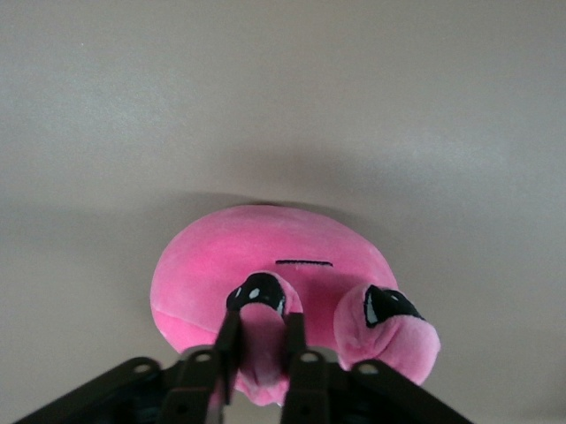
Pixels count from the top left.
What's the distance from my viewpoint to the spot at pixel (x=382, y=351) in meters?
about 0.159 metres

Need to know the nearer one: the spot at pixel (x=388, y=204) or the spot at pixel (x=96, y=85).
the spot at pixel (x=96, y=85)

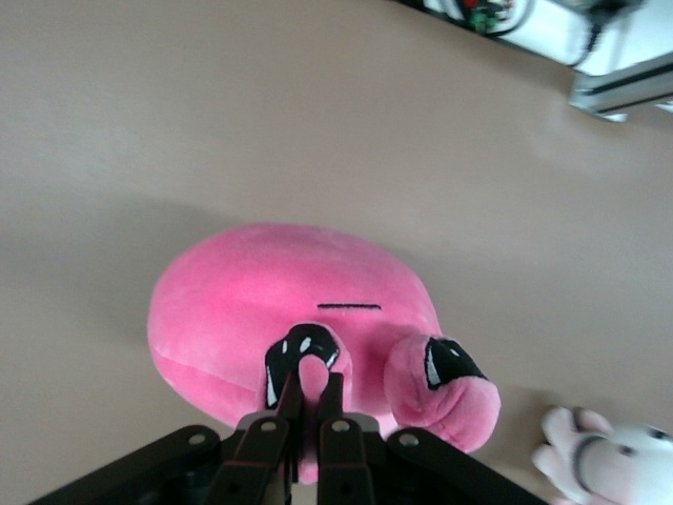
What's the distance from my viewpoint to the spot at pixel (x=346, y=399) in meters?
about 0.173 metres

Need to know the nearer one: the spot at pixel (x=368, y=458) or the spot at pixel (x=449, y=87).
the spot at pixel (x=368, y=458)

